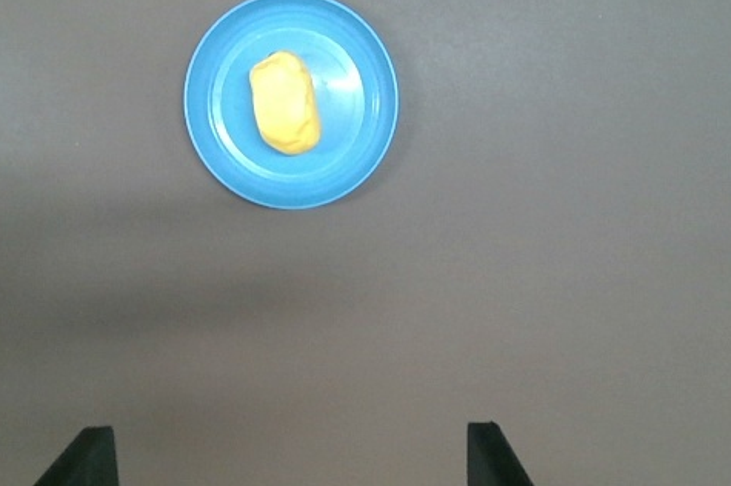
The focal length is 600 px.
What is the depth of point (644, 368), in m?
0.603
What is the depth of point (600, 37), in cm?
55.1
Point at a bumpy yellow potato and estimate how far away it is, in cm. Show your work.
Position in the image: (285, 106)
Edge pixels: (275, 53), (294, 154)
Size in pixels = √((294 − 275)² + (154 − 53)²) = 103 px
Real size ≈ 9.0 cm
Depth = focal length × real size ÷ size in pixels = 600 × 9.0 ÷ 103 = 52.4 cm
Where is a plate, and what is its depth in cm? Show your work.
Position in the image: (356, 93)
Edge pixels: (185, 99), (397, 99)
Size in pixels = 397 − 185 = 212 px
Real size ≈ 19.8 cm
Depth = focal length × real size ÷ size in pixels = 600 × 19.8 ÷ 212 = 56.0 cm
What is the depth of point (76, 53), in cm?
56.4
